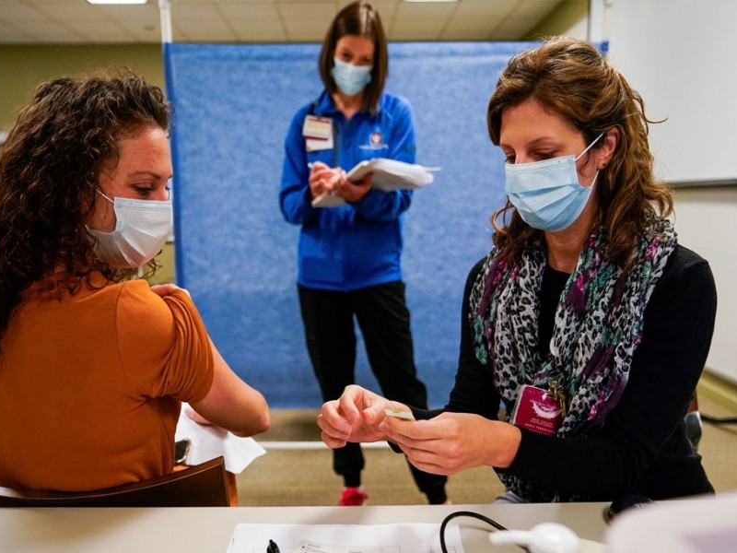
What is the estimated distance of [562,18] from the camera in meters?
5.35

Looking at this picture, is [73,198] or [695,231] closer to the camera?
[73,198]

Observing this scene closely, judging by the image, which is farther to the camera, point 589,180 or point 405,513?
point 589,180

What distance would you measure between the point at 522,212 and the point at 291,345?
1839mm

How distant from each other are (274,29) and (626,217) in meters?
6.13

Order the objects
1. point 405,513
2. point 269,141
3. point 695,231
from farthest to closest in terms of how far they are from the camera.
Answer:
1. point 695,231
2. point 269,141
3. point 405,513

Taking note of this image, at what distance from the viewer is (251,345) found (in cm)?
266

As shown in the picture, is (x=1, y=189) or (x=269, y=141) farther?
(x=269, y=141)

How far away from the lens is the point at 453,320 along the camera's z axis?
2.68 m

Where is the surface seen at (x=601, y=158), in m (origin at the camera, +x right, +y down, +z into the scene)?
(0.44, -0.22, 1.02)

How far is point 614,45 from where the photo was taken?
396cm

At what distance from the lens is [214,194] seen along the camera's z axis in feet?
8.21

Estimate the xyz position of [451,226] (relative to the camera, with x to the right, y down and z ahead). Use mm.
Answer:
(410, -247, 2615)

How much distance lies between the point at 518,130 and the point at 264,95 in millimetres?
1745

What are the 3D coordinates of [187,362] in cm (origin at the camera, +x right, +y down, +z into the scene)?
(-28, 14, 83)

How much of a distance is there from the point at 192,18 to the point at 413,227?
4.62 metres

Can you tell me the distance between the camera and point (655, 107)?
133 inches

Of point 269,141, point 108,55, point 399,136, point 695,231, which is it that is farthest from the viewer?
point 108,55

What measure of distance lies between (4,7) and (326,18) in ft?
10.9

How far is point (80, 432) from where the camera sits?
2.53 ft

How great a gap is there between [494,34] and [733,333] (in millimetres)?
4996

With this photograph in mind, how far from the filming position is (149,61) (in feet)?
22.3

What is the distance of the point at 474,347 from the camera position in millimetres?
1142
